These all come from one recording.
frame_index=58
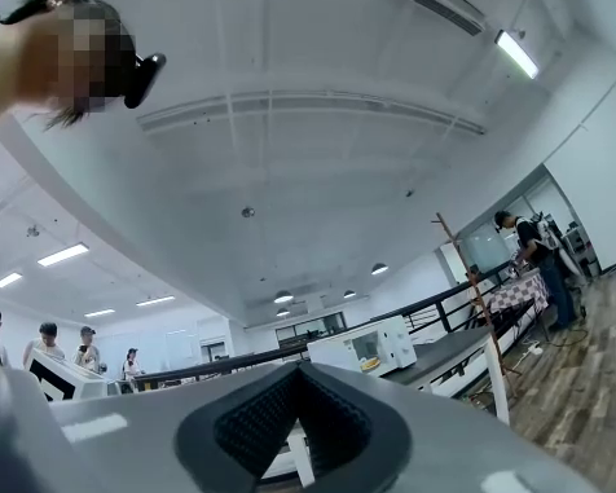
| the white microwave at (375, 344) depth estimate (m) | 0.9 |
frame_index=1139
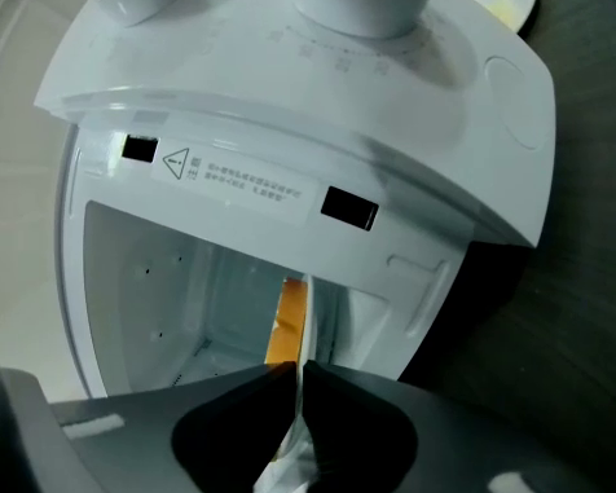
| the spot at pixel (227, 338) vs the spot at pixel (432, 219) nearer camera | spot at pixel (432, 219) |
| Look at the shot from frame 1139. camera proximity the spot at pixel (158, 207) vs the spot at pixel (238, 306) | spot at pixel (158, 207) |
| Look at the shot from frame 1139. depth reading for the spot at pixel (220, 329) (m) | 0.4 |
